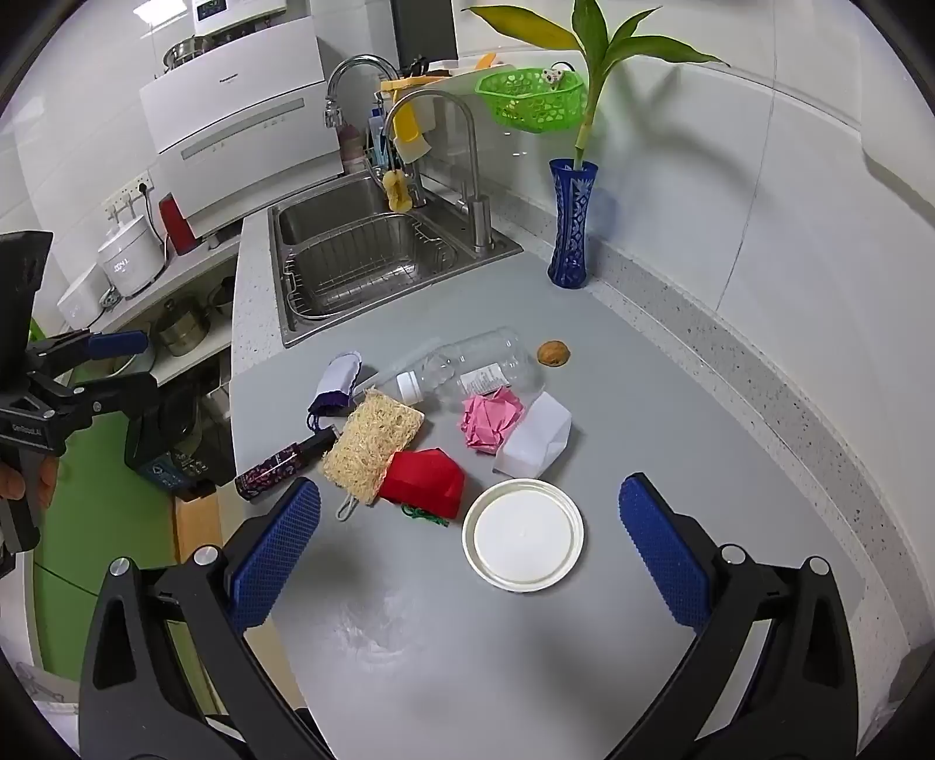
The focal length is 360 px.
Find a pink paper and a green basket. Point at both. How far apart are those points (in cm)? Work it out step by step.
Pink paper: at (488, 420), depth ≈ 31.4 cm
Green basket: at (520, 99), depth ≈ 31.2 cm
Difference across the image ≈ 35.3 cm
Depth difference = 31.4 - 31.2 = 0.2 cm
Distance = √(difference across the image² + depth difference²) = √(35.3² + 0.2²) = 35.3 cm
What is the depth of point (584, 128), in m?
0.307
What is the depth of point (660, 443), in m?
0.316
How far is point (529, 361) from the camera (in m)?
0.400
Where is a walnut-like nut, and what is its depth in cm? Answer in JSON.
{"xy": [553, 352], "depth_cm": 38.8}
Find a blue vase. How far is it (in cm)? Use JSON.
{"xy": [572, 186], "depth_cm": 36.8}
